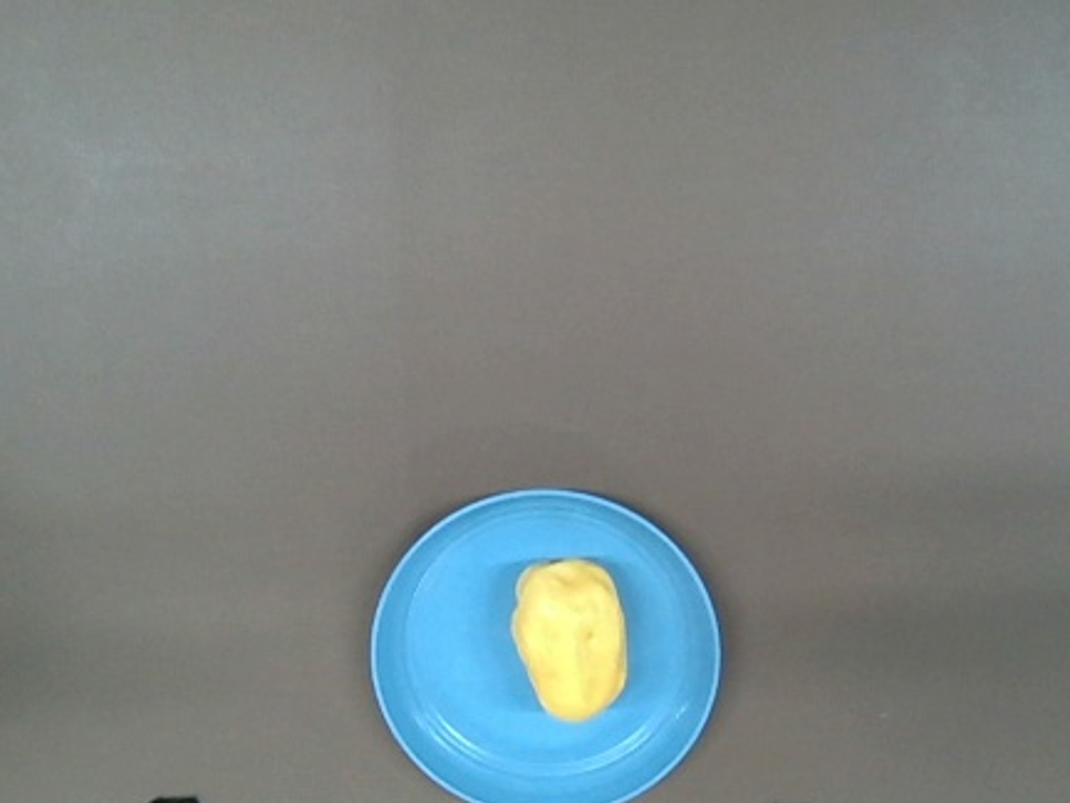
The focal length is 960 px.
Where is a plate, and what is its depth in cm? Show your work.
Location: (452, 682)
Opposite edges: (370, 654), (722, 654)
Span in pixels = 722 - 370 = 352 px
Physical span ~ 20.0 cm
Distance = focal length * physical span / span in pixels = 960 * 20.0 / 352 = 54.5 cm
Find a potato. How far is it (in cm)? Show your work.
Location: (570, 635)
Opposite edges: (558, 560), (584, 719)
Span in pixels = sqrt((584 - 558)**2 + (719 - 560)**2) = 161 px
Physical span ~ 8.8 cm
Distance = focal length * physical span / span in pixels = 960 * 8.8 / 161 = 52.5 cm
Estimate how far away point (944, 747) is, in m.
0.57
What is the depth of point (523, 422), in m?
0.54
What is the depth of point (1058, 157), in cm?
50.6
